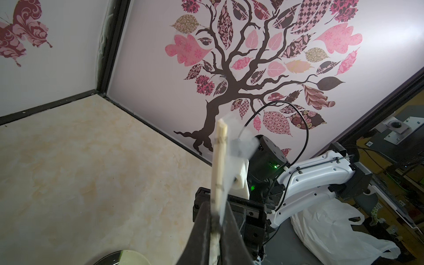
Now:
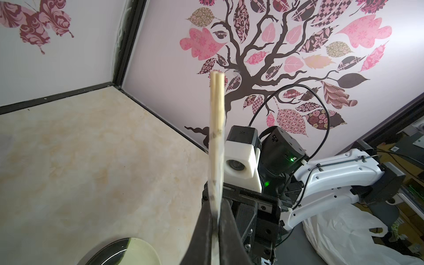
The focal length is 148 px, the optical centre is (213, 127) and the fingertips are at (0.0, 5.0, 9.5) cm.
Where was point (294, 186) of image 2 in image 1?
[277, 189]
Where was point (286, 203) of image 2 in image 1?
[270, 206]
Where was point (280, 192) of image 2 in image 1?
[265, 196]
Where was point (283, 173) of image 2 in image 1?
[268, 178]
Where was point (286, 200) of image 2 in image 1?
[269, 203]
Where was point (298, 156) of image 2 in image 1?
[281, 164]
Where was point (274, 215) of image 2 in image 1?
[261, 220]
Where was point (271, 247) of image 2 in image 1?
[257, 248]
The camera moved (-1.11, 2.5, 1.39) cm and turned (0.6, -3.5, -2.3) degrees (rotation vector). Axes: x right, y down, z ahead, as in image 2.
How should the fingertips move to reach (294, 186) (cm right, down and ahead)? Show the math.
Same point in image 1: (277, 189)
Lens distortion: small
Corrected for the turn = (277, 189) rotated by (-0.6, 3.5, 2.3) degrees = (286, 195)
Shift in y = 195 − 186 = 9 px, too small to triangulate
Estimated depth ≈ 28.5 cm
Right of the camera ≈ 15.6 cm
Down from the camera ≈ 10.6 cm
Offset = (right, down, depth) − fingertips = (15.6, 10.6, 28.5) − (0.0, 5.0, 9.5) = (15.6, 5.6, 19.0) cm
Between the fingers? no
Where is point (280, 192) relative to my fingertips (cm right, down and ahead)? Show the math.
Same point in image 1: (265, 196)
Lens distortion: small
Corrected for the turn = (265, 196) rotated by (-0.6, 3.5, 2.3) degrees = (273, 202)
Shift in y = 202 − 192 = 10 px
Pixels from centre = 202 − 127 = 75 px
Depth = (focal length × move down − pixels from centre × move ahead) / shift = (148 × 2.5 − 75 × 1.39) / 10 = (370 − 104.25) / 10 = 265.75 / 10 = 26.6 cm
Right of the camera ≈ 12.0 cm
Down from the camera ≈ 10.9 cm
Offset = (right, down, depth) − fingertips = (12.0, 10.9, 26.6) − (0.0, 5.0, 9.5) = (12.0, 5.9, 17.1) cm
Between the fingers? no
